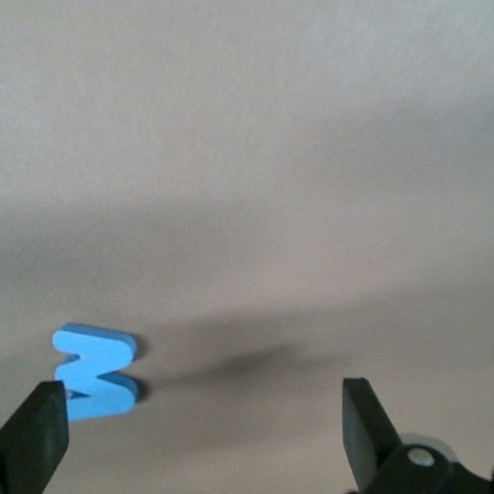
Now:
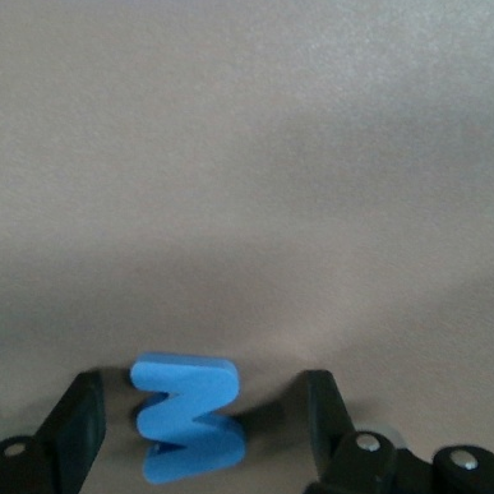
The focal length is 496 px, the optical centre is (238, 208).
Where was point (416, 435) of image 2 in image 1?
[267, 403]
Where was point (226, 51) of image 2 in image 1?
[143, 102]
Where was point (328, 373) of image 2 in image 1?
on the gripper
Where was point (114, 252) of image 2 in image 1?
[47, 246]
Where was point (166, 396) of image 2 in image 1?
[78, 357]
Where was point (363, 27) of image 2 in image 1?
[249, 94]
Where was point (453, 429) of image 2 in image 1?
[295, 401]
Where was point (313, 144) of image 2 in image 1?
[204, 180]
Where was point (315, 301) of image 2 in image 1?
[198, 297]
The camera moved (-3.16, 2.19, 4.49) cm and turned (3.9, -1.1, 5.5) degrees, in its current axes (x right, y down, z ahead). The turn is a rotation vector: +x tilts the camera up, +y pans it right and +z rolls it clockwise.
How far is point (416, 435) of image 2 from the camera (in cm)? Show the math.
Match in image 1: (267, 403)
Lens distortion: small
Corrected for the turn = (267, 403) rotated by (-3.9, 1.1, -5.5) degrees = (298, 439)
Parallax in x = 298 − 416 = -118 px
Pixels from centre = 298 − 238 = 60 px
Depth = (focal length × move right − pixels from centre × move ahead) / parallax = (496 × (-3.16) − 60 × 4.49) / (-118) = (-1567.36 − 269.4) / (-118) = -1836.76 / (-118) = 15.6 cm
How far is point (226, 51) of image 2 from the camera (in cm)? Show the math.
Match in image 1: (143, 102)
Lens distortion: small
Corrected for the turn = (143, 102) rotated by (-3.9, 1.1, -5.5) degrees = (146, 146)
Parallax in y = 146 − 51 = 95 px
Pixels from centre = 146 − 208 = -62 px
Depth = (focal length × move down − pixels from centre × move ahead) / parallax = (496 × 2.19 − (-62) × 4.49) / 95 = (1086.24 − (-278.38)) / 95 = 1364.62 / 95 = 14.4 cm
